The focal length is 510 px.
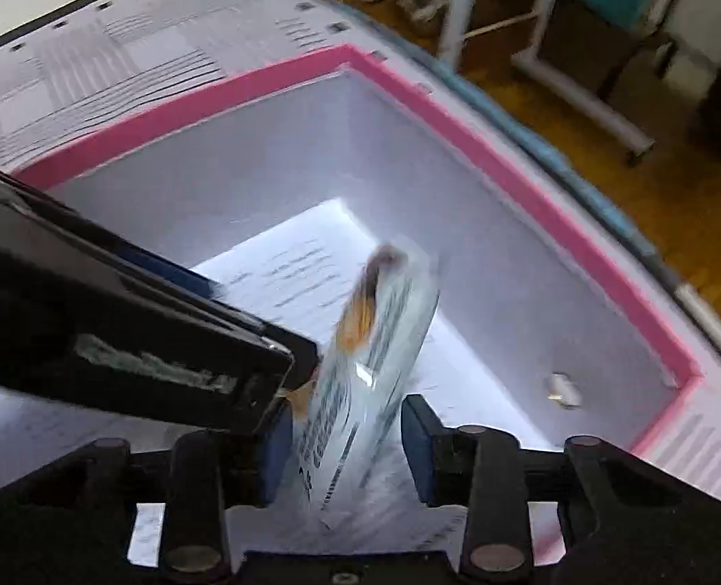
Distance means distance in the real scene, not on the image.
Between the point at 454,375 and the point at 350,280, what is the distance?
2.96 inches

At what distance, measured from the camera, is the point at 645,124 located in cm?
107.7

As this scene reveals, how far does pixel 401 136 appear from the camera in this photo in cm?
23.3

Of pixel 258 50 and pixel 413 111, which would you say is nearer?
pixel 413 111

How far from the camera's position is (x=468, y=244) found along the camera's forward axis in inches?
8.93

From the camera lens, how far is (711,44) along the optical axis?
1.036 meters

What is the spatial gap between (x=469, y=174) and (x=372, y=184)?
0.075m

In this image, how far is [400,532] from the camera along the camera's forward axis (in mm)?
204

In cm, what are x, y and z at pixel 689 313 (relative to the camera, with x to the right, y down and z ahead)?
(21.3, 1.4, 28.5)

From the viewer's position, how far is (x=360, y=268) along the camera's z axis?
0.282m

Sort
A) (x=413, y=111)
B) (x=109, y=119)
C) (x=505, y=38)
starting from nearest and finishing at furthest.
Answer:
(x=413, y=111)
(x=109, y=119)
(x=505, y=38)

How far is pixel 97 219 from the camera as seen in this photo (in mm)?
207

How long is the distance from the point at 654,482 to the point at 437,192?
178mm

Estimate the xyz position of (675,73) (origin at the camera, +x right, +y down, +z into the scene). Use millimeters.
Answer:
(914, -631, 1186)

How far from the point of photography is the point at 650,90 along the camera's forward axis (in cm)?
116.4

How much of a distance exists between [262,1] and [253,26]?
2.24 inches

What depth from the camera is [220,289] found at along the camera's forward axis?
0.875 feet

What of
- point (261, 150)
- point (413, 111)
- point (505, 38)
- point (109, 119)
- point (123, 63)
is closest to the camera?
point (413, 111)

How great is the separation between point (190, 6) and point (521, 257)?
42.7cm

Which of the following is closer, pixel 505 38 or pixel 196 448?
pixel 196 448

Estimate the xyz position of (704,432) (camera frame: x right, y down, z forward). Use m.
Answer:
(0.197, 0.079, 0.238)

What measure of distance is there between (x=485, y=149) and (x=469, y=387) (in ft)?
0.377
